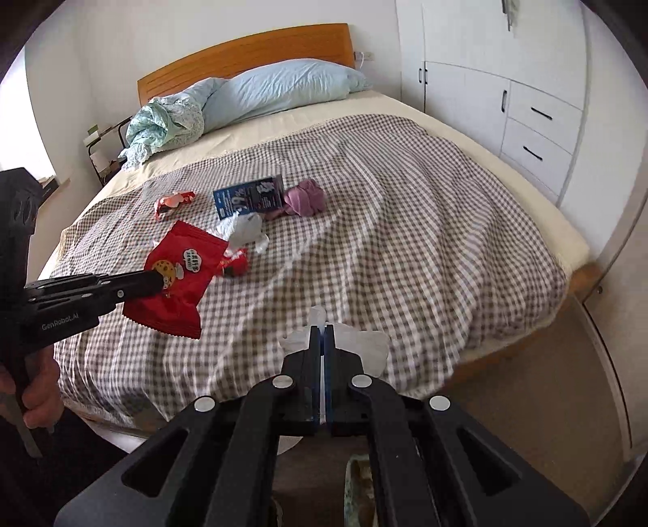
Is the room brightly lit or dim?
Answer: The room is fairly bright, with the strongest light coming from the left side.
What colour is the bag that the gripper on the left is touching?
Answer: The bag is red.
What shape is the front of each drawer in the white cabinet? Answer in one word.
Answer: Rectangular
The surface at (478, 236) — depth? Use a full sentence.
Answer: The depth of the surface at (478, 236) is 13.1 inches.
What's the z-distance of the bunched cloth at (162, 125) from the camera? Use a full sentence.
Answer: Relative to the camera, the bunched cloth at (162, 125) sits at a depth of 34.1 inches.
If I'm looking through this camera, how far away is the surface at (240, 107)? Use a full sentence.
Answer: Along the camera's viewing axis, the surface at (240, 107) is 42.1 inches out.
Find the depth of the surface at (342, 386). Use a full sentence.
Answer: The z-distance from the camera to the surface at (342, 386) is 3.3 inches.
